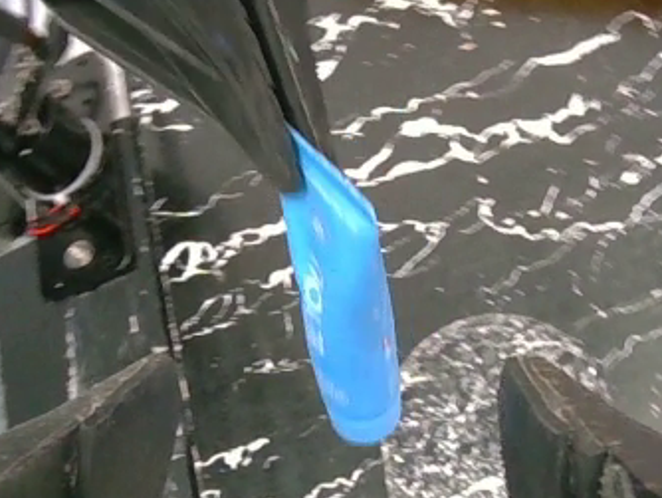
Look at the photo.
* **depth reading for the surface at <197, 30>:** 17 centimetres
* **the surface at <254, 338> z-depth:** 46 centimetres
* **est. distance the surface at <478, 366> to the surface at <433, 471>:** 6 centimetres
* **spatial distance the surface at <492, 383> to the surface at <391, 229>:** 11 centimetres
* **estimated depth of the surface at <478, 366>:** 40 centimetres
